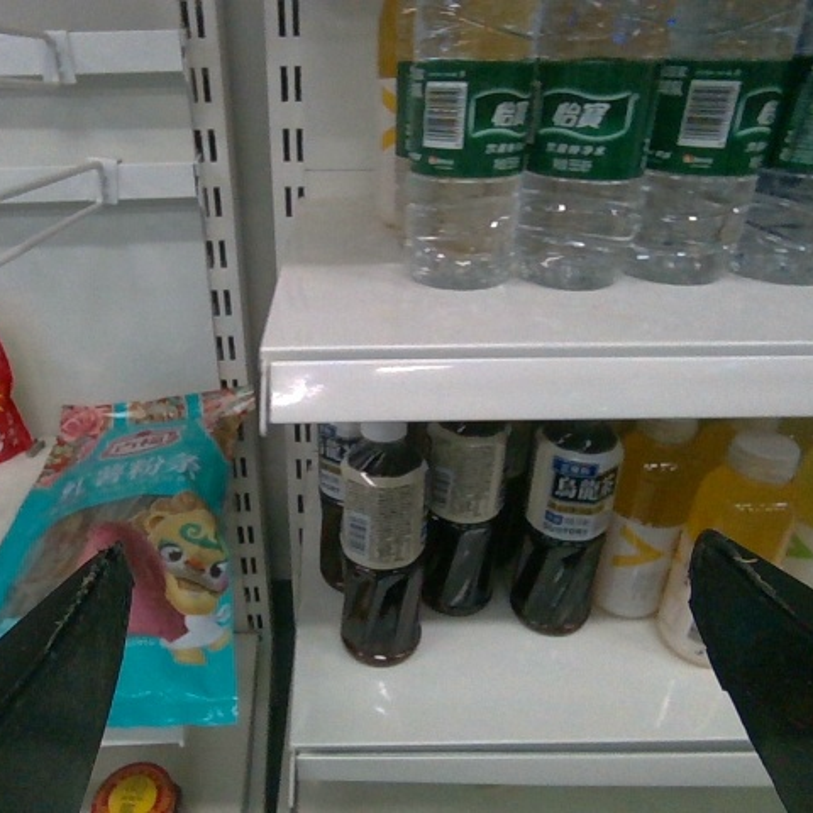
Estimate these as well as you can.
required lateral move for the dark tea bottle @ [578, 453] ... right
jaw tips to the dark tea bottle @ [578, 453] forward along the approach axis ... 12.5 in
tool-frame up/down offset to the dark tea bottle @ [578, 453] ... down: 7.3 in
